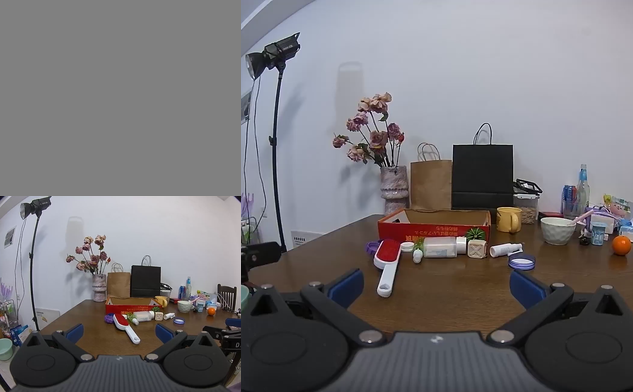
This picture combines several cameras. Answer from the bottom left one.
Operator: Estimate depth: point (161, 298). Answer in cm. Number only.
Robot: 80.7
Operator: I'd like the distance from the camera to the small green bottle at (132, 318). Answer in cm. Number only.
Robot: 54.4
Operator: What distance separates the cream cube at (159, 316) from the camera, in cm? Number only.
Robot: 57.1
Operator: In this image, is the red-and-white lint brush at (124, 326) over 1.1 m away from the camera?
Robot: No
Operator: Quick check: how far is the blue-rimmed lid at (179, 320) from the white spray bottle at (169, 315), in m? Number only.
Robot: 0.072
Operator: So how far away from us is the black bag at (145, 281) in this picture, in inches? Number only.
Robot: 36.3
